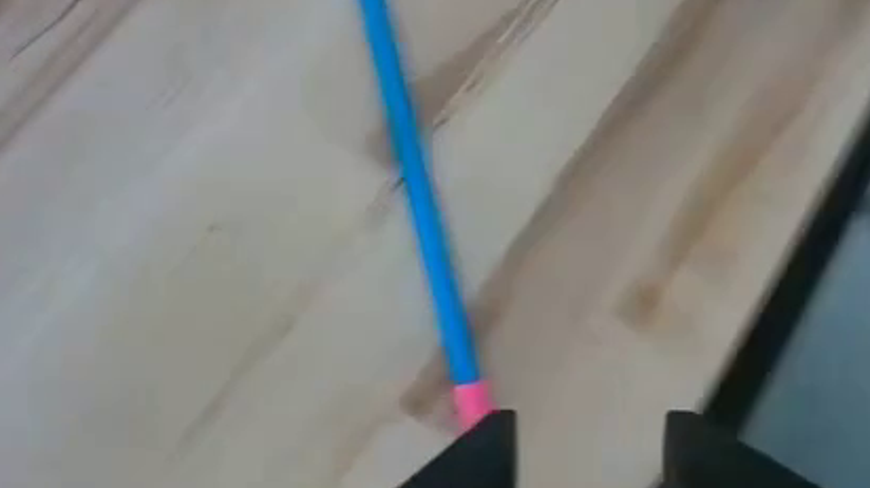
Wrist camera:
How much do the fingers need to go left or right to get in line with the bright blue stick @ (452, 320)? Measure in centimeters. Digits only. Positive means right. -3.7
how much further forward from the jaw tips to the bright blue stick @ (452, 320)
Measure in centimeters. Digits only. 10.5
